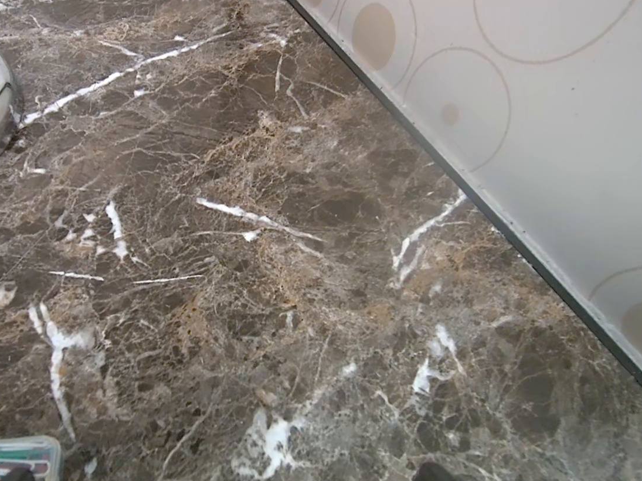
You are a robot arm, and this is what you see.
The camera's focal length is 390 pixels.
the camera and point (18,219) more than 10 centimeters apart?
Yes
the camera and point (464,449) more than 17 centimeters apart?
Yes
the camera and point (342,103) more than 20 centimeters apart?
Yes
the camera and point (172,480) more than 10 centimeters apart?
Yes
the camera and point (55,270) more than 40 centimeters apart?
No
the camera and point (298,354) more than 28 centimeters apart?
No
